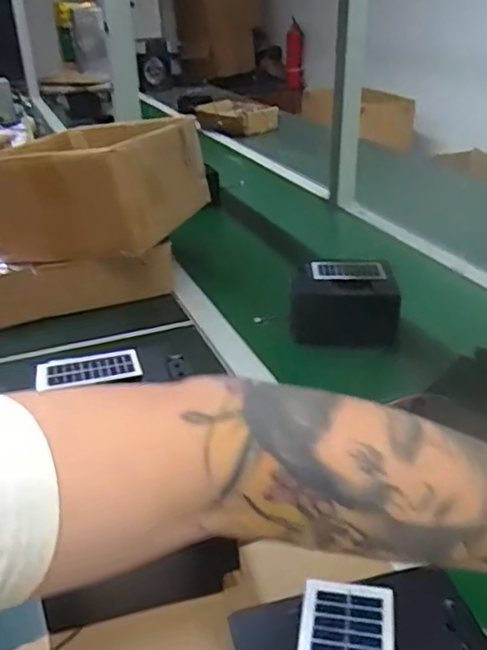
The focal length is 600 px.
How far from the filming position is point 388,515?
0.271 m

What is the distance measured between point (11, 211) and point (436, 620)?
78.7 centimetres

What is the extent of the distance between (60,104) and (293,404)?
2554 mm

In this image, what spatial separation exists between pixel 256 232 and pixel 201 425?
1.051 meters

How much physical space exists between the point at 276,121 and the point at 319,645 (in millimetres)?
1729

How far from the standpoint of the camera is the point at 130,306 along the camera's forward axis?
0.845 metres

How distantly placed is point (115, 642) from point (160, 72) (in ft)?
8.199

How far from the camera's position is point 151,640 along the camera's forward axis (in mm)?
412

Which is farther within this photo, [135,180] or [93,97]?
[93,97]

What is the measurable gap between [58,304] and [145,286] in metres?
0.120

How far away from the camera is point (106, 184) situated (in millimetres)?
809

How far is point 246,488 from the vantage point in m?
0.268

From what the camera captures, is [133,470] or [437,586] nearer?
[133,470]

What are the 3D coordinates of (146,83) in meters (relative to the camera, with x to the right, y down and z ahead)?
(-0.407, -1.012, 2.562)

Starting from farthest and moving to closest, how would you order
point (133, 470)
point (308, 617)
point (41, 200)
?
point (41, 200) → point (308, 617) → point (133, 470)

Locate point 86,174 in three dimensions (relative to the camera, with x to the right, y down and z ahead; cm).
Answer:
(-20.3, -19.4, 79.2)

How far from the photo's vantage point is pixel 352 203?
1276mm

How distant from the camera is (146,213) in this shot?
883 mm

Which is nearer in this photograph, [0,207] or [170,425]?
[170,425]

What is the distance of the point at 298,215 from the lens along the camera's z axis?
140.8 centimetres

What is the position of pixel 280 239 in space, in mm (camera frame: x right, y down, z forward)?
(79, -184, 1291)

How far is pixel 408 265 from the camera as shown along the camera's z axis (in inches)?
37.97

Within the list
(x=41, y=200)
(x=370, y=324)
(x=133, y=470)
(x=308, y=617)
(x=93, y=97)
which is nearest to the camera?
(x=133, y=470)
